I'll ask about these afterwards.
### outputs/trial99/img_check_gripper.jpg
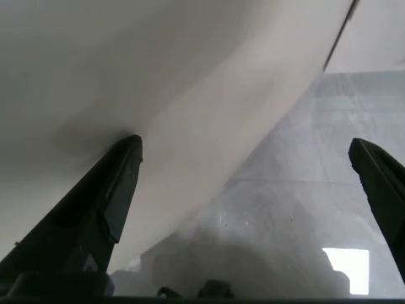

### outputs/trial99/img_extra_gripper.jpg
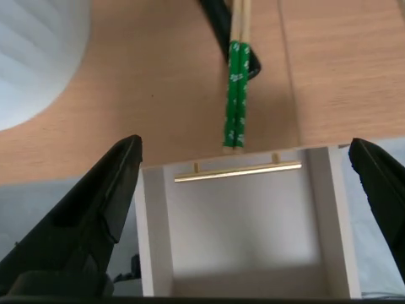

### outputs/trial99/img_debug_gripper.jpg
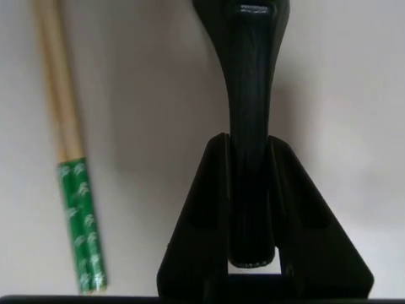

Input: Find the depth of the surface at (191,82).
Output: The surface at (191,82) has a depth from the camera of 15.5 cm.
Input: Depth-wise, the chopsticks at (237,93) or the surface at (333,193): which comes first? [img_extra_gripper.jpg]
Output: Between the chopsticks at (237,93) and the surface at (333,193), the one closer to the camera is the chopsticks at (237,93).
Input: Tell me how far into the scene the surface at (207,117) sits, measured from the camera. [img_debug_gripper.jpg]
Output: Along the camera's viewing axis, the surface at (207,117) is 15.7 cm out.
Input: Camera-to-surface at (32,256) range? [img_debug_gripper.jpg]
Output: Measured from the camera, the surface at (32,256) is 17.0 cm away.
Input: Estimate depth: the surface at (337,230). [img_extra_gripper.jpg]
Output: The camera's distance to the surface at (337,230) comes out to 46.2 cm.
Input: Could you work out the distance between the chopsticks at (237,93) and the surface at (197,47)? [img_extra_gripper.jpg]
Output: Going straight from the chopsticks at (237,93) to the surface at (197,47) covers 5.3 cm.
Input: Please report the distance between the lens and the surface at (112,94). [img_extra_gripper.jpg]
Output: The camera is separated from the surface at (112,94) by 21.7 cm.
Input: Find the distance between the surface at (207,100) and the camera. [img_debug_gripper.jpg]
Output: Seen from the camera, the surface at (207,100) lies at a depth of 15.6 cm.
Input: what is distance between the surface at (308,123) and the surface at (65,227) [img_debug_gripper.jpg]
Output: The straight-line distance between the surface at (308,123) and the surface at (65,227) is 15.7 cm.
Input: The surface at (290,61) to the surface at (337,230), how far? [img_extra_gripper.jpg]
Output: The real-world distance between the surface at (290,61) and the surface at (337,230) is approximately 37.5 cm.
